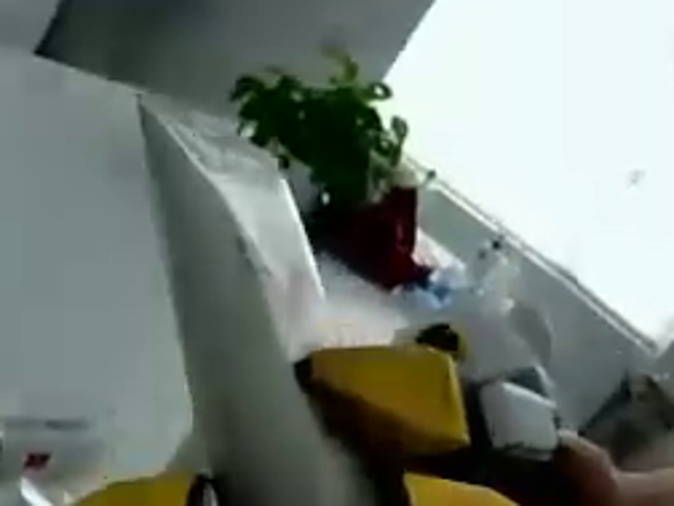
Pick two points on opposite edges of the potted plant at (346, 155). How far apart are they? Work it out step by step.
Real size ≈ 49.0 cm
Endpoints: (292, 72), (424, 274)
Size in pixels = √((424 − 292)² + (274 − 72)²) = 241 px
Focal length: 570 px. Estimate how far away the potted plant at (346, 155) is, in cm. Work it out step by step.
Distance = focal length × real size / size in pixels = 570 × 49.0 / 241 = 115.9 cm
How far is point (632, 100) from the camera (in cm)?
212.6
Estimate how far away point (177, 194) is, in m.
0.13
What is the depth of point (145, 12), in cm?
322.8
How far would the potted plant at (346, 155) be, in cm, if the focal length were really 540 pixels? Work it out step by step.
Distance = focal length × real size / size in pixels = 540 × 49.0 / 241 = 109.8 cm
